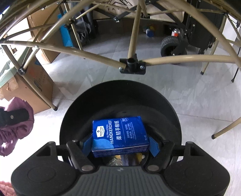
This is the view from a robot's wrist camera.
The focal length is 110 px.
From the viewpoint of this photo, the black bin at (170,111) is 19.6 cm away.
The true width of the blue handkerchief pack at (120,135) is 6.2 cm.
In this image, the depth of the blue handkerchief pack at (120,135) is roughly 12.4 cm.
